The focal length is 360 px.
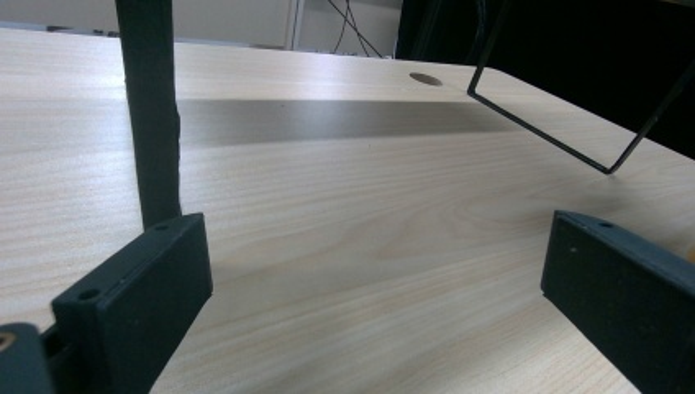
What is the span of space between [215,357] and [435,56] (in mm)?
1397

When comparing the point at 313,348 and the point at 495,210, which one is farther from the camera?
the point at 495,210

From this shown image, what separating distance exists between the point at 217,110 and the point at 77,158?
0.296ft

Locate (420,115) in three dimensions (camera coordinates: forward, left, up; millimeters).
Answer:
(317, -67, 72)

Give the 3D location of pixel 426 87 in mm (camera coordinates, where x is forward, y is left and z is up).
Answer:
(391, -90, 120)

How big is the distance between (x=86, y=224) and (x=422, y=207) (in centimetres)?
16.0

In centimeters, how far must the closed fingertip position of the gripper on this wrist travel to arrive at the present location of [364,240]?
5.5

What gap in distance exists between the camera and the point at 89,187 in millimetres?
167

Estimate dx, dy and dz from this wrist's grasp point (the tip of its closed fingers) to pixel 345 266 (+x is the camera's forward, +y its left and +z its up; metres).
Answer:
(0.038, 0.011, -0.023)

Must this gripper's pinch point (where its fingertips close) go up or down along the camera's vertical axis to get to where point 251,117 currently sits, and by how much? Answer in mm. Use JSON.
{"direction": "up", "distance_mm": 62}

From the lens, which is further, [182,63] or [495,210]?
[182,63]

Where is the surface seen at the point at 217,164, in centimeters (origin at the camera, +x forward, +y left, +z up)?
(19.3, 7.0, 1.7)

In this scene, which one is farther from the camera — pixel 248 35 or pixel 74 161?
pixel 248 35

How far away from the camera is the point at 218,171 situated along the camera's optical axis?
18.8 centimetres

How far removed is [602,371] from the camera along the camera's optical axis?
0.431 feet

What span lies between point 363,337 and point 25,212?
14.7cm

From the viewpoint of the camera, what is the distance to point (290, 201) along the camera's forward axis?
179 mm

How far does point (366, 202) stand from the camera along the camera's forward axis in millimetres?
191

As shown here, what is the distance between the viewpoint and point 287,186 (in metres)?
0.189

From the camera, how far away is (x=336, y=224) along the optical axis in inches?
6.76

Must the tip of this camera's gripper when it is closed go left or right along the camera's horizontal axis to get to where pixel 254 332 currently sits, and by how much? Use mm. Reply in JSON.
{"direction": "left", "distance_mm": 41}

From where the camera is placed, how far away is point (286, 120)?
0.254m

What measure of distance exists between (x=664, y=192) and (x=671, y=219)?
0.169 ft

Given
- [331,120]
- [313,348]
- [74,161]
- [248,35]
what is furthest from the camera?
[248,35]

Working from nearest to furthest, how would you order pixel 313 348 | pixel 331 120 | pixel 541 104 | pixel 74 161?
pixel 313 348, pixel 74 161, pixel 331 120, pixel 541 104

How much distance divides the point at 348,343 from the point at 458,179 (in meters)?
0.146

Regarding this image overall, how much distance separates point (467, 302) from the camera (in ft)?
0.481
